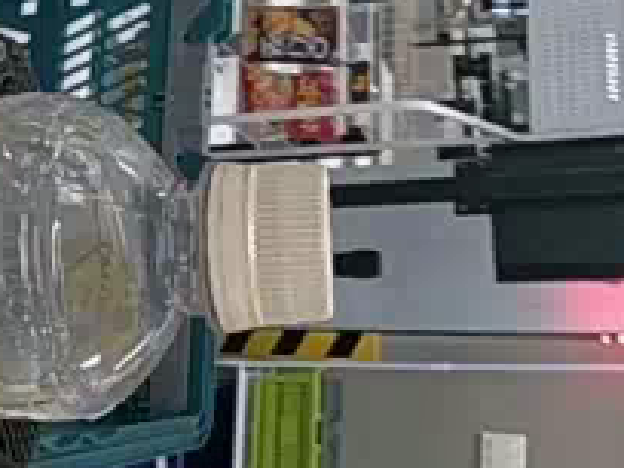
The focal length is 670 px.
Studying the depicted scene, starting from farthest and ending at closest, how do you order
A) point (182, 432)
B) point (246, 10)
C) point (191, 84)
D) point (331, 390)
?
point (331, 390)
point (246, 10)
point (191, 84)
point (182, 432)

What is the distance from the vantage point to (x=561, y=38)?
138.3 centimetres

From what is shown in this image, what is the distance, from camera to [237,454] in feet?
5.817

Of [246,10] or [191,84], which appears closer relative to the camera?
[191,84]

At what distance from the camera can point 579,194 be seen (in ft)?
4.166

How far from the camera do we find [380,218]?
7.123ft

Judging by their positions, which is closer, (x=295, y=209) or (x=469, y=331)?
(x=295, y=209)

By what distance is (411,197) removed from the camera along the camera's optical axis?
136.9 cm

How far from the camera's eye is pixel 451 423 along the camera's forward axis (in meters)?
1.978

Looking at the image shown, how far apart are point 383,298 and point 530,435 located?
1.935 feet

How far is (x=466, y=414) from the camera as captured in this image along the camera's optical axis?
1.971m

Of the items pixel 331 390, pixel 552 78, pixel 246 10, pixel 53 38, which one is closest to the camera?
pixel 53 38

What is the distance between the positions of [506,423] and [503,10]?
19.101 feet

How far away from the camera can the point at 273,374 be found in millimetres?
1854

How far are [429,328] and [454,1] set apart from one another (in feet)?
18.448

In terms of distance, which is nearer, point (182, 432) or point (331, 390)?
point (182, 432)

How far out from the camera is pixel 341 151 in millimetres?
1519

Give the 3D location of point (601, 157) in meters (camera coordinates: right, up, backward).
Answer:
(0.557, 0.147, -1.303)

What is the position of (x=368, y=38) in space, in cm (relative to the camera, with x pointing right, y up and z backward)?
(12.4, 43.7, -150.8)

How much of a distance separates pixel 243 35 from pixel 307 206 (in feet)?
4.854

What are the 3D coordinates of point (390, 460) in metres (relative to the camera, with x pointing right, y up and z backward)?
(0.236, -0.695, -2.014)

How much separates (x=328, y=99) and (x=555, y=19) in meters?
0.500

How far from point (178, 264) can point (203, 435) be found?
0.288 m
